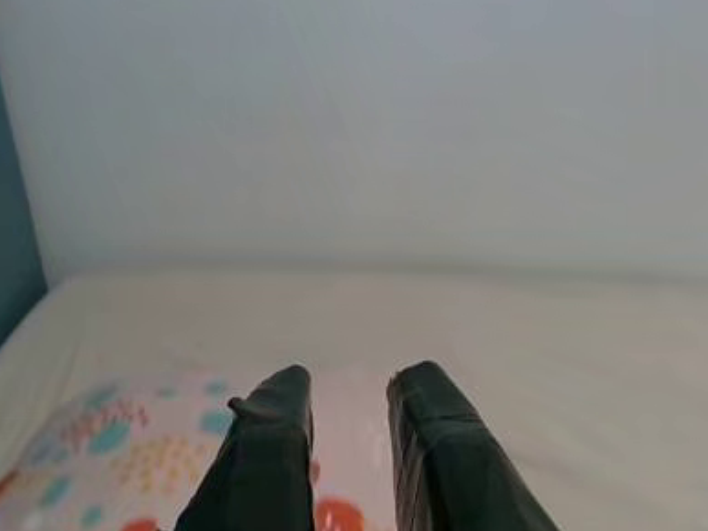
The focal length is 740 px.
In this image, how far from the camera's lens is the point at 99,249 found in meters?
0.928

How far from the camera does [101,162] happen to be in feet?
2.884

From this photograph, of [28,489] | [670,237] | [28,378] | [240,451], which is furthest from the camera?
[670,237]

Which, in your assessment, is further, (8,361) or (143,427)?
(8,361)

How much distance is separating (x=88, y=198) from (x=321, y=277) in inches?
11.97

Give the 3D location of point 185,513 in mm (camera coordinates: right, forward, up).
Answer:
(-17, 73, -25)

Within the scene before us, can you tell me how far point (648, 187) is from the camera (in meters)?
0.898

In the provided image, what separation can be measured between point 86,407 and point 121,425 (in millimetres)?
61

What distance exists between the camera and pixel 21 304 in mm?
860

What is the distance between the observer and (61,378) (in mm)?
746

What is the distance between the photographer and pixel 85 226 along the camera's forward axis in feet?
3.000

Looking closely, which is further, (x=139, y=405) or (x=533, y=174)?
(x=533, y=174)

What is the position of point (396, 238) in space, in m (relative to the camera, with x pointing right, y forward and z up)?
(0.048, 0.922, 0.032)

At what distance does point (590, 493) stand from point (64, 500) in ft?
1.407

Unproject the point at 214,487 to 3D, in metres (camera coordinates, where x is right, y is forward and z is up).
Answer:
(-0.014, 0.074, -0.023)

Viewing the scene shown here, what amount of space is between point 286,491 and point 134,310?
0.813m

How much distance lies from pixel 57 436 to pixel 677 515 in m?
0.488

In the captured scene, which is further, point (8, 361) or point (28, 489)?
point (8, 361)

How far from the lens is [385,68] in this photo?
0.838m

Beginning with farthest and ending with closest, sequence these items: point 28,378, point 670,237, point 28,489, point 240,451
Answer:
1. point 670,237
2. point 28,378
3. point 28,489
4. point 240,451

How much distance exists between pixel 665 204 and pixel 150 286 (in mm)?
613

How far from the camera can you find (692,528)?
60.6cm

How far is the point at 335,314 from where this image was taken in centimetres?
84.0
